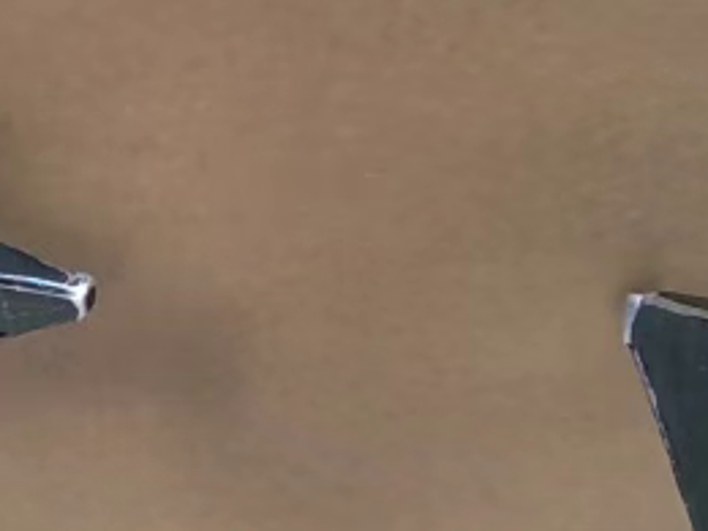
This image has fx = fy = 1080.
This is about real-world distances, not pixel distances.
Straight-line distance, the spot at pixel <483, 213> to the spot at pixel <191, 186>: 2.8 cm.
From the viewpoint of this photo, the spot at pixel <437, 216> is 10.6 cm away.
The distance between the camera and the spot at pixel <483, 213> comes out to 10.5 cm.
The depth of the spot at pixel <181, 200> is 10.6 cm.
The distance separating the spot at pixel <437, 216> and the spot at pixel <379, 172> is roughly 0.7 cm.
